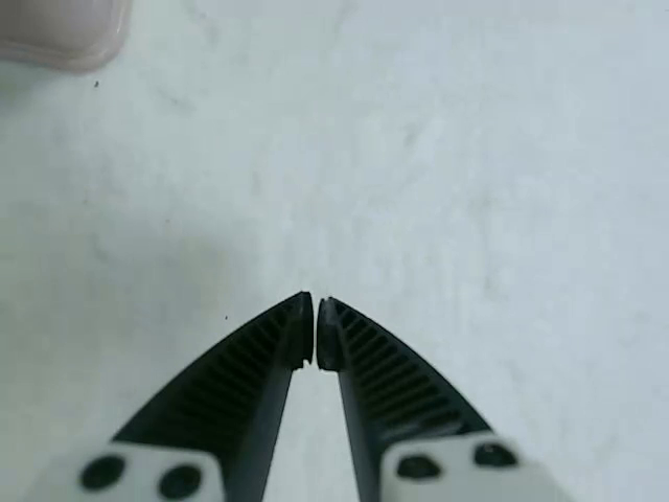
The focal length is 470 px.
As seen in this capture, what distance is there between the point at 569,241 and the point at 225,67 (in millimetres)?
162

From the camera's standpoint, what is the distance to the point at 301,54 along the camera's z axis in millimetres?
198

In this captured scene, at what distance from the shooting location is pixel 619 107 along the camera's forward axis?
0.708 ft

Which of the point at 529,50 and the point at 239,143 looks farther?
the point at 529,50

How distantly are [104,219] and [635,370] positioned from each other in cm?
22.4

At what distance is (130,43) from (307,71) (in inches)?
2.80

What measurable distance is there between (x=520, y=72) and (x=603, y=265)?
0.092 m

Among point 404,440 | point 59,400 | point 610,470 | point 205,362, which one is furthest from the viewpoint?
point 610,470

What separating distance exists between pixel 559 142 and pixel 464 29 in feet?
0.215

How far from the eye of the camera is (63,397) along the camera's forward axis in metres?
0.168

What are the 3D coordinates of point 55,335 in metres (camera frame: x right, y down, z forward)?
(-0.104, 0.030, 0.171)

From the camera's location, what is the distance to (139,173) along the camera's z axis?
0.182 metres

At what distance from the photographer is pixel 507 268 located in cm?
19.8

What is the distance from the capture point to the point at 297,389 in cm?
18.0

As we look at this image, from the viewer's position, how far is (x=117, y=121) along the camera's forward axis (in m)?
0.184

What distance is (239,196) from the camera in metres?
0.187

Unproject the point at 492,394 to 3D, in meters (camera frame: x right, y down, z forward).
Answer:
(0.060, 0.058, 0.191)

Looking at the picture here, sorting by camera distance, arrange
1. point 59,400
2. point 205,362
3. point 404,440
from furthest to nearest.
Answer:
point 59,400
point 205,362
point 404,440

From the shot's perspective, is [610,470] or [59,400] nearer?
[59,400]

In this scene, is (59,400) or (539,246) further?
(539,246)

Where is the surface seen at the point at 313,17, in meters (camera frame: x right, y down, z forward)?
(-0.013, -0.099, 0.201)

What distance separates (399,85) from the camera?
0.202 m

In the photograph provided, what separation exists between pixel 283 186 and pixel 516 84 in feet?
0.374
